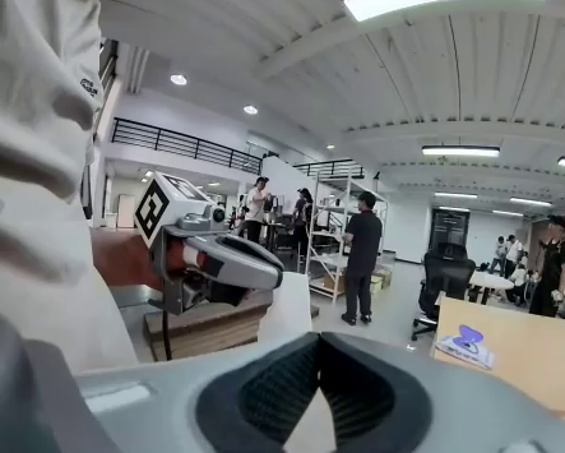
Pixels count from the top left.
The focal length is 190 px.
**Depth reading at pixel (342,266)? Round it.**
Around 2.8 m

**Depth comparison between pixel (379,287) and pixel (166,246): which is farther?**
Pixel (379,287)

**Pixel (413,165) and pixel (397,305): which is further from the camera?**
Pixel (413,165)

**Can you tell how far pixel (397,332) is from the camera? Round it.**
Around 1.9 m

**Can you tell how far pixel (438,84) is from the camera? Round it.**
Around 1.5 m

